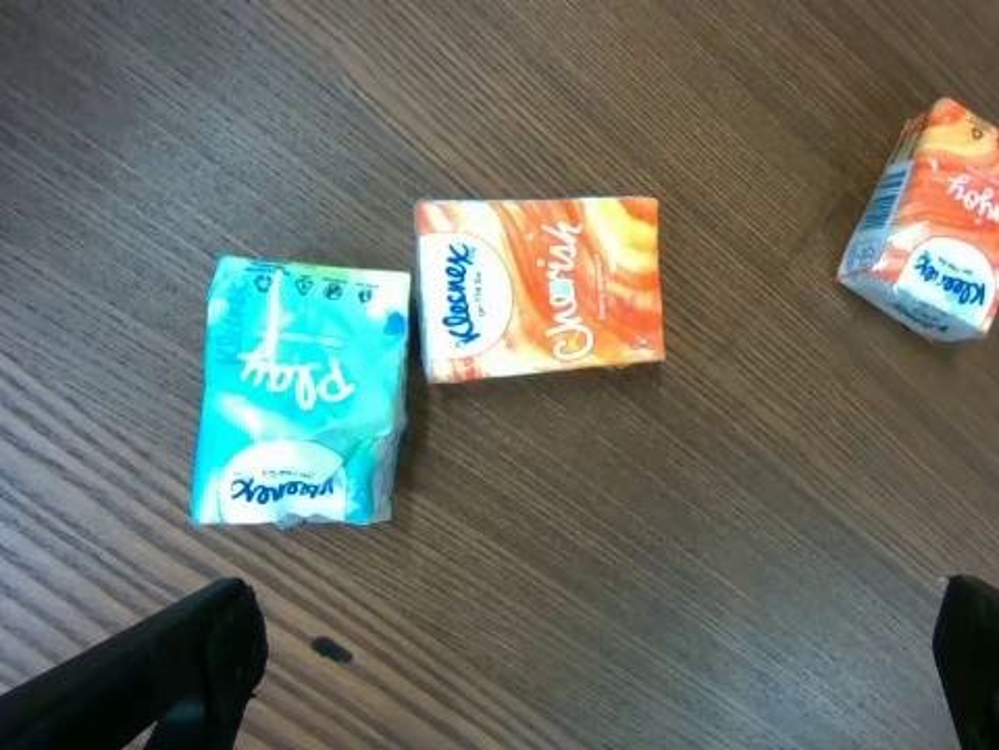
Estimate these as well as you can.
If the picture were mirrored horizontally, on which side of the orange pack at <542, 301> would the teal pack at <304, 321> show up, right or left? Answer: right
If you trim the photo inward from its left edge, which gets cut off first, the teal pack at <304, 321> or the orange pack at <542, 301>? Answer: the teal pack
